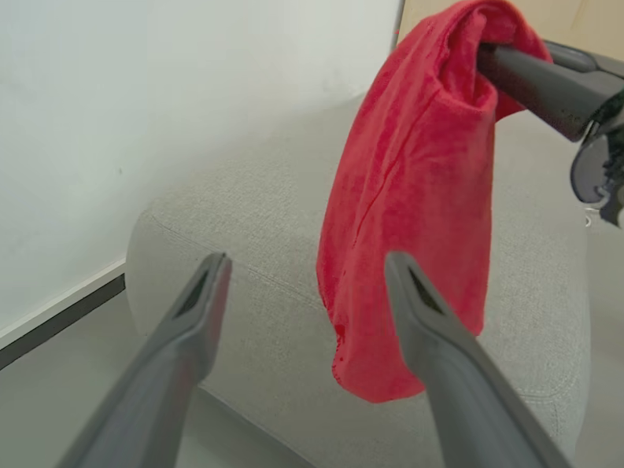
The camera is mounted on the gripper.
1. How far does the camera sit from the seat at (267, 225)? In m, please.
About 0.45 m
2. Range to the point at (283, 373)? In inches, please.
About 16 in
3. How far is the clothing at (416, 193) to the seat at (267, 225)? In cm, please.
About 30 cm
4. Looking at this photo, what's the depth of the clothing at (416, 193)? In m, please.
About 0.17 m
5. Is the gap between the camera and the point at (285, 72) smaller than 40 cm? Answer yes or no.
No
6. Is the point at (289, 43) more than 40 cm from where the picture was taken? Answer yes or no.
Yes
